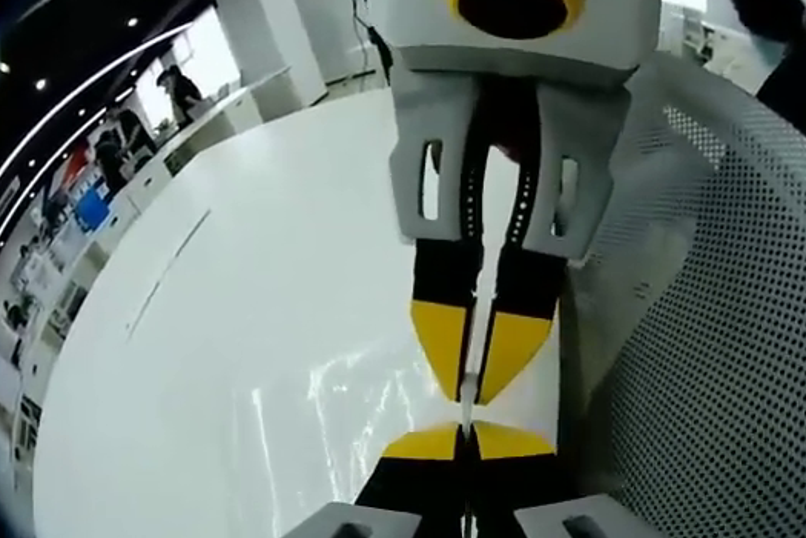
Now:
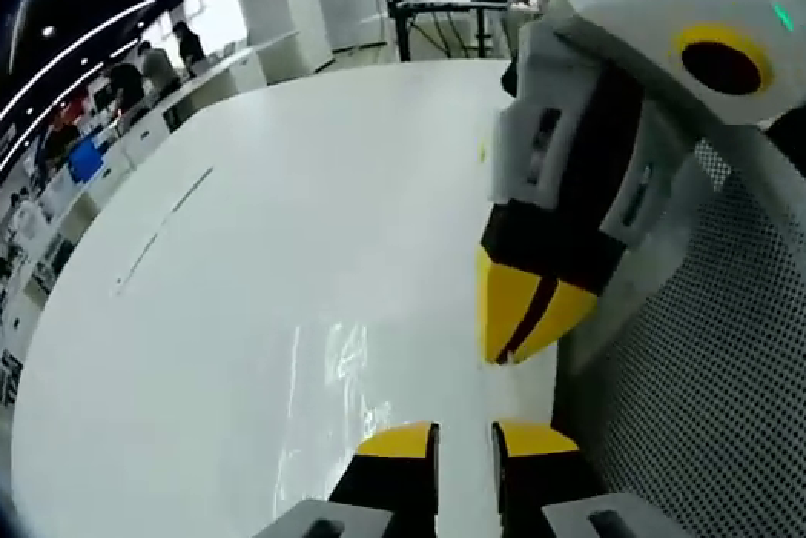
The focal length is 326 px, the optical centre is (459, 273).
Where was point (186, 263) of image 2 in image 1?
[189, 308]
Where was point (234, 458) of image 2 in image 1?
[241, 497]
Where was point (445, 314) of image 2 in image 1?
hidden
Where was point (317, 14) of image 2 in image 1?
[305, 49]
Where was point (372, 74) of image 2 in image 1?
[358, 104]
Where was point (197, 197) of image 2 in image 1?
[197, 242]
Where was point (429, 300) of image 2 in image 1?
hidden
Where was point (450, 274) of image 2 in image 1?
hidden
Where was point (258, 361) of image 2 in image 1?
[259, 402]
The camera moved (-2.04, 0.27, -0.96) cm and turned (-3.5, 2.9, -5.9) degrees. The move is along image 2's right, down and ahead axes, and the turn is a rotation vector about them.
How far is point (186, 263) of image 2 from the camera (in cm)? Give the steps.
Match in image 1: (189, 308)
Lens distortion: too large to triangulate
Depth ≈ 30.0 cm
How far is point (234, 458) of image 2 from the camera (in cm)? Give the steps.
Match in image 1: (241, 497)
Lens distortion: too large to triangulate
Depth ≈ 16.9 cm
